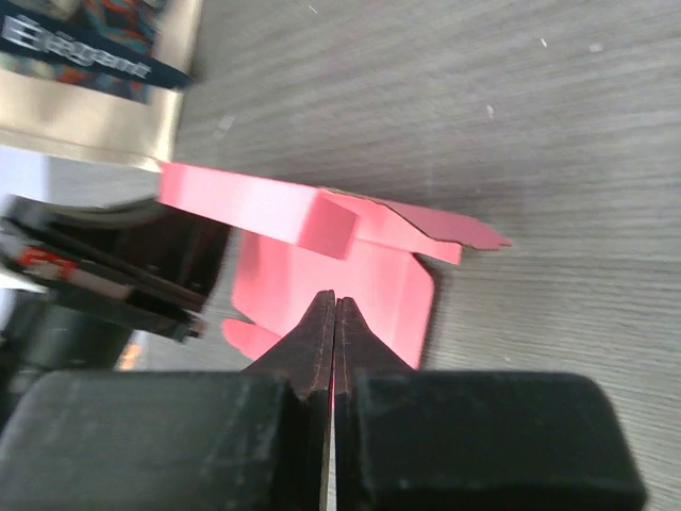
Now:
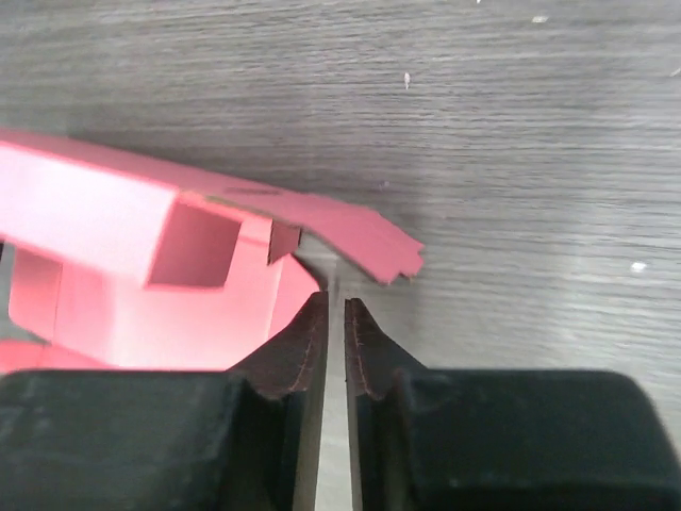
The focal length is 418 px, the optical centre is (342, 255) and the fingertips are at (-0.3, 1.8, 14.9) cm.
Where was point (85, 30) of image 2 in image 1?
[282, 112]
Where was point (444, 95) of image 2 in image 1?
[521, 119]
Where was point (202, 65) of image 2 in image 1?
[350, 123]
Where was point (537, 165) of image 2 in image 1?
[603, 163]
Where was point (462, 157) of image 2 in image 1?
[537, 164]
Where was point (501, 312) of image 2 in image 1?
[581, 292]
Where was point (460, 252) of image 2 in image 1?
[540, 242]
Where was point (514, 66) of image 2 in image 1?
[577, 88]
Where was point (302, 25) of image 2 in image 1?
[415, 85]
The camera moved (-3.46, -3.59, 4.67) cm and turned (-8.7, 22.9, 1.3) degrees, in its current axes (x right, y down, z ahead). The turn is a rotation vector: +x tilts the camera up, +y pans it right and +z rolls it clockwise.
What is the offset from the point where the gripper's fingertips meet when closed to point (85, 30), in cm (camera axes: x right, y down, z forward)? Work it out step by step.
Same point in image 1: (282, 112)
Lens distortion: small, but the shift is too small to rely on once the turn is undone
Depth ≈ 18.5 cm
Right of the camera ≈ -11.5 cm
Down from the camera ≈ -10.1 cm
From the fingertips = (right, down, depth) - fingertips = (-11.5, -10.1, 18.5) - (-0.3, 1.8, 14.9) = (-11.2, -11.9, 3.6) cm
Between the fingers? no
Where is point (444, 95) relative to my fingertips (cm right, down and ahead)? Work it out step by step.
Same point in image 1: (521, 119)
Lens distortion: small
With the camera's turn undone = (521, 119) rotated by (8.7, -22.9, -1.3) degrees = (345, 57)
Shift in x = 345 - 444 = -99 px
Pixels from centre = 345 - 342 = 3 px
Depth = (focal length · move right - pixels from centre · move ahead) / shift = (418 · (-3.46) - 3 · 4.67) / (-99) = (-1446.28 - 14.01) / (-99) = -1460.29 / (-99) = 14.8 cm
Right of the camera = (x - centre x) · depth / focal length = (444 - 342) · 14.8 / 418 = 3.6 cm
Down from the camera = (y - centre y) · depth / focal length = (95 - 255) · 14.8 / 418 = -5.7 cm
From the fingertips = (right, down, depth) - fingertips = (3.6, -5.7, 14.8) - (-0.3, 1.8, 14.9) = (3.9, -7.5, -0.1) cm
Between the fingers? no
